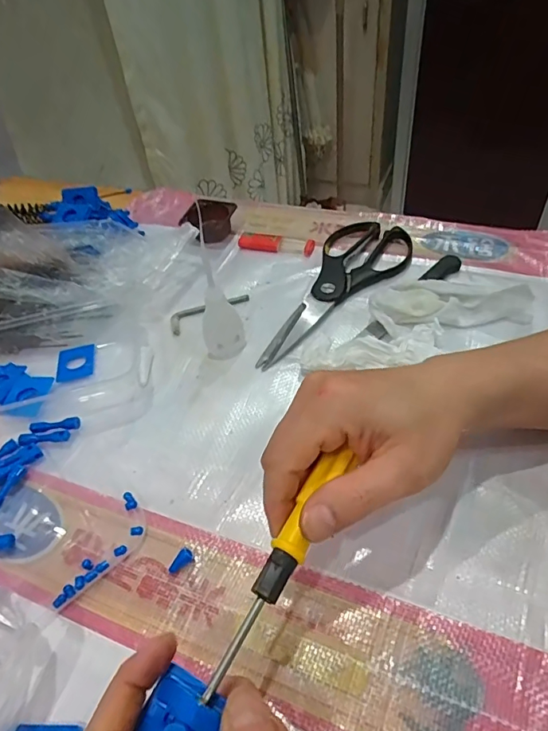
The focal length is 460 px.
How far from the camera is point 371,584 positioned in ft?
0.874

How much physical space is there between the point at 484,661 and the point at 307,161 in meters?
1.839

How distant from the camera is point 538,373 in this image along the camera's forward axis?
268 millimetres

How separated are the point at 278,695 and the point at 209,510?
11.1cm

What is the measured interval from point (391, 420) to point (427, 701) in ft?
0.460

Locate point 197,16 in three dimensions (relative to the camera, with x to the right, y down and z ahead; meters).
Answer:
(-0.167, -0.758, 1.009)

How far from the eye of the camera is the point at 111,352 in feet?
1.377

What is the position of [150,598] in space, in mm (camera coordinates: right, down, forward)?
(-72, 137, 274)

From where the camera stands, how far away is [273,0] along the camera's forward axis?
1277mm

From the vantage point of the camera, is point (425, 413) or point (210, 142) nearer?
point (425, 413)

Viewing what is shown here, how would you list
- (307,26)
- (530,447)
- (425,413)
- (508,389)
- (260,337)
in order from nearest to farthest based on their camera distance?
1. (425,413)
2. (508,389)
3. (530,447)
4. (260,337)
5. (307,26)

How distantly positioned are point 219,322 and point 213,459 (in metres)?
0.114

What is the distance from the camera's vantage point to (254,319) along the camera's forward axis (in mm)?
432

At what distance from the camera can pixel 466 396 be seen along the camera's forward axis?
247mm

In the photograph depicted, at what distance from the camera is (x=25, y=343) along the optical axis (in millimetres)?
432

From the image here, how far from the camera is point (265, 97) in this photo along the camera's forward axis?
4.648 feet

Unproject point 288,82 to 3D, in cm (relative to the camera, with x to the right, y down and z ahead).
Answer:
(4.8, -92.2, 151.4)

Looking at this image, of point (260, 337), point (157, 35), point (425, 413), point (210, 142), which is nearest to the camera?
point (425, 413)

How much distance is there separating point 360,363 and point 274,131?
1.371 m

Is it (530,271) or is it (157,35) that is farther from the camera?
(157,35)

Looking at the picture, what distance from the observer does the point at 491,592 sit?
259 millimetres

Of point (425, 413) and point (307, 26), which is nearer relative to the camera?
point (425, 413)

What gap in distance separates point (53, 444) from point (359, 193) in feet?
6.243
